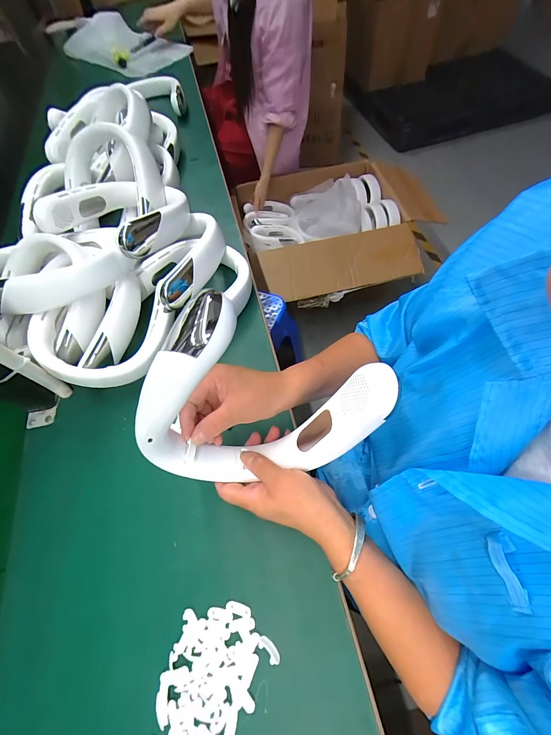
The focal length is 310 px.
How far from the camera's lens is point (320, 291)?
3.725 ft

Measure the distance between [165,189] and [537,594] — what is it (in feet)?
2.240

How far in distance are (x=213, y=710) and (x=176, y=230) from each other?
62.7cm

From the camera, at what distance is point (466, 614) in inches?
9.12

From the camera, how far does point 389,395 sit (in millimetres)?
258

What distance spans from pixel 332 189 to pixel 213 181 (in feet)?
2.746

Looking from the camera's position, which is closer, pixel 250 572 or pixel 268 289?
pixel 250 572

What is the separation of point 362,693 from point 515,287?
39.0 cm

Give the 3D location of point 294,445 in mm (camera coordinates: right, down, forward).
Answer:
(20, 83, 338)

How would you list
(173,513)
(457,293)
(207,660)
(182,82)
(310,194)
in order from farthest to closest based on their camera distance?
(310,194) > (182,82) > (173,513) > (207,660) > (457,293)

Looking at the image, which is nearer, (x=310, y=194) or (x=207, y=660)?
(x=207, y=660)

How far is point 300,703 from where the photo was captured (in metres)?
0.307

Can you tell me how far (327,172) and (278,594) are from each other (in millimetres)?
1598

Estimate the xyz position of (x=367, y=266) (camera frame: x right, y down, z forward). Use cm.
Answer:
(33.0, -36.1, 112.3)

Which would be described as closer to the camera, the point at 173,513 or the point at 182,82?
the point at 173,513

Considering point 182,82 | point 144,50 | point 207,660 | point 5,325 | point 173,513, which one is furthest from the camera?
point 144,50

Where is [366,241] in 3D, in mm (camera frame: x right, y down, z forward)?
(329, -456, 1138)

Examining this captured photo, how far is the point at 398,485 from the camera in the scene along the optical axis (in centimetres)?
27.6

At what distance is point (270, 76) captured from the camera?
3.555 feet

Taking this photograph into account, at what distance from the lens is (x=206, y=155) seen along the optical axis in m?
0.806

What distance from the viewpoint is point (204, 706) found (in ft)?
1.019

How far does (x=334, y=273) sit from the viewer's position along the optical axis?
1.125 meters
